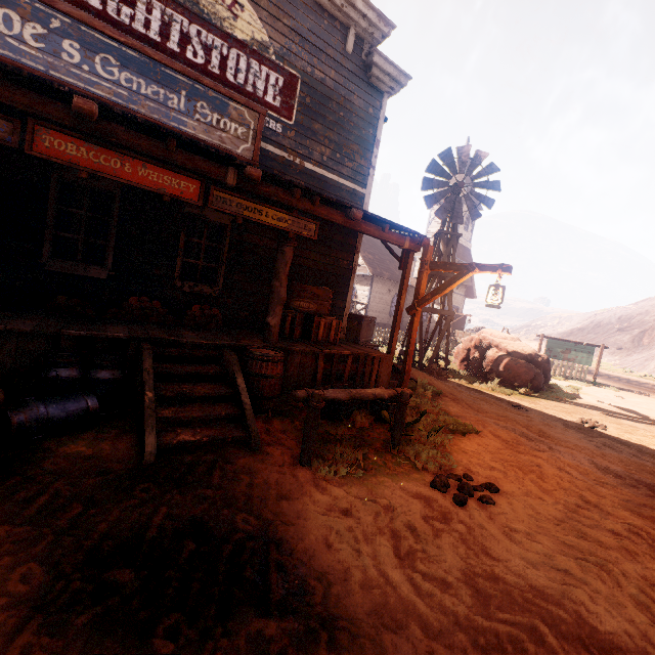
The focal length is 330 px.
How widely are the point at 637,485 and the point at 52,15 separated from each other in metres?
9.96

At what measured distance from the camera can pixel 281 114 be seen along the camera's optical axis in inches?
285

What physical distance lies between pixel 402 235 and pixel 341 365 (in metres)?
3.07

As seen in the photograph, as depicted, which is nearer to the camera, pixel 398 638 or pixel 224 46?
pixel 398 638

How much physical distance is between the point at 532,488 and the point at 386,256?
2979 cm

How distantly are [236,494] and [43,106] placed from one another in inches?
185

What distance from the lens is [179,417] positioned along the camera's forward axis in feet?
12.7

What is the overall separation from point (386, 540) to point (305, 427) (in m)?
1.44

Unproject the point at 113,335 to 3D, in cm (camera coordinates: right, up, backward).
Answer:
(-291, -10, -445)

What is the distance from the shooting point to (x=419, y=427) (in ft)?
18.1

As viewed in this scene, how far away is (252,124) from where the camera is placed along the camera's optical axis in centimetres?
500

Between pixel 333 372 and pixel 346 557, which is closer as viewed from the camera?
pixel 346 557

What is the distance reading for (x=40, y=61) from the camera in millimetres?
3635

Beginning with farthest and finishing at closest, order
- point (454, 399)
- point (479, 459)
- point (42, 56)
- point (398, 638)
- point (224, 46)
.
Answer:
point (454, 399) → point (224, 46) → point (479, 459) → point (42, 56) → point (398, 638)

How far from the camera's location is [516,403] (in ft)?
31.8

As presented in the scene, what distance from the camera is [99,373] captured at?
4066 millimetres

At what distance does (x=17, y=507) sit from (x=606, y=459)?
8.50m

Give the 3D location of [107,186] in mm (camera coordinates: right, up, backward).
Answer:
(-3823, 2451, -5703)

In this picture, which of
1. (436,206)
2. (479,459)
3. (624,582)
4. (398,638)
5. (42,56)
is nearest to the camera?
(398,638)

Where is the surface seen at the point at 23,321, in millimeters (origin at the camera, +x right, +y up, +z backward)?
(-3911, 72, -4207)

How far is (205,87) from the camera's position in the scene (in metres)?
4.57

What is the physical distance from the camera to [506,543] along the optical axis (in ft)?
10.2

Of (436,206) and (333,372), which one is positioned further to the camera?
(436,206)
